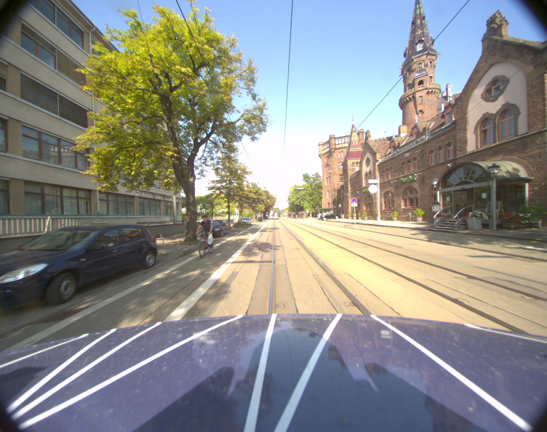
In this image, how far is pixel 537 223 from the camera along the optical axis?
10.3m

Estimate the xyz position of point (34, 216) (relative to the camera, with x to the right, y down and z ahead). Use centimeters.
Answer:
(-1798, -13, 1437)

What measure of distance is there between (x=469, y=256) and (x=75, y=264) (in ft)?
39.1

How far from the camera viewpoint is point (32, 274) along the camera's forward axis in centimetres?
350

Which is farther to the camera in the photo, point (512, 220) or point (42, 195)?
point (42, 195)

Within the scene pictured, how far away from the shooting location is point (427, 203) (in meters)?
18.7

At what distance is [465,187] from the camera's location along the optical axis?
12.5 metres

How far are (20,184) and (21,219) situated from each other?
2.51 meters

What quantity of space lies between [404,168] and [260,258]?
2249 centimetres

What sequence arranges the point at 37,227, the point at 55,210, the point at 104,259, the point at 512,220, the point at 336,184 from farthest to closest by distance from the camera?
the point at 336,184
the point at 55,210
the point at 37,227
the point at 512,220
the point at 104,259

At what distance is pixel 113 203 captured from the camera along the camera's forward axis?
2213cm

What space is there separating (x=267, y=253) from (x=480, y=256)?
8262 millimetres

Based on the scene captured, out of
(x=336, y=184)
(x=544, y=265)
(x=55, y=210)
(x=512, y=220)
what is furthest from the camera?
(x=336, y=184)

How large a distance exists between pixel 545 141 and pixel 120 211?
124 ft

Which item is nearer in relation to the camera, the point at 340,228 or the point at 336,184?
the point at 340,228

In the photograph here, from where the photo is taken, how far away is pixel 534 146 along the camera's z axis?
10579 mm

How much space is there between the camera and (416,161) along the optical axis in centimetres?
2016

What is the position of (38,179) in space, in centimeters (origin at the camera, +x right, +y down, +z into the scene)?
(-1812, -299, 1477)

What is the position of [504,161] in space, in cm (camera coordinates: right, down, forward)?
(1439, -356, 1203)

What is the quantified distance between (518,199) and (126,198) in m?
35.3

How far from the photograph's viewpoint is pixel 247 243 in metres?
11.7

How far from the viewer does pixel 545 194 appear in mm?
10278

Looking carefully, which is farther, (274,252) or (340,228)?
(340,228)
